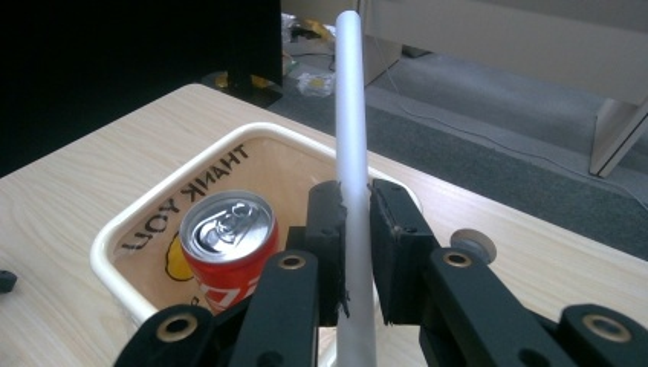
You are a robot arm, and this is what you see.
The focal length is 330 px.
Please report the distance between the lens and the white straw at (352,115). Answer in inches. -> 4.5
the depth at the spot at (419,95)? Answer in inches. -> 71.7
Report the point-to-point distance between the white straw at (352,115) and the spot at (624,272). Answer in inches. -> 15.8
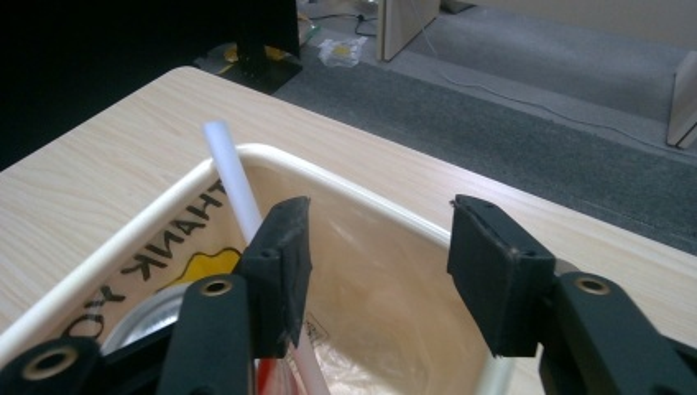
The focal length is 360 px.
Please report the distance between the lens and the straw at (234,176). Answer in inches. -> 6.0
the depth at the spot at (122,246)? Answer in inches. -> 6.0
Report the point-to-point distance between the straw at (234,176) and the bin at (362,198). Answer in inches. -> 2.2
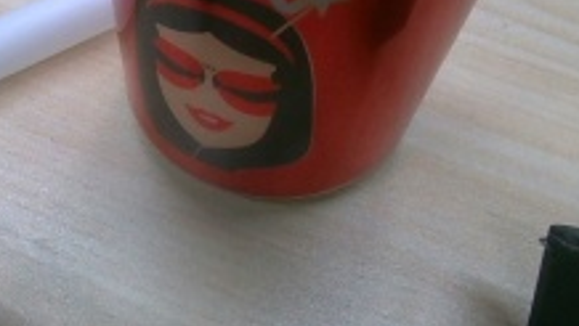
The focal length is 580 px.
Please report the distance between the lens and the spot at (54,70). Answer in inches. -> 4.7
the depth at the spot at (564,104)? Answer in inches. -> 5.3
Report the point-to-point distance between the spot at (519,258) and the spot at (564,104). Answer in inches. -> 1.5
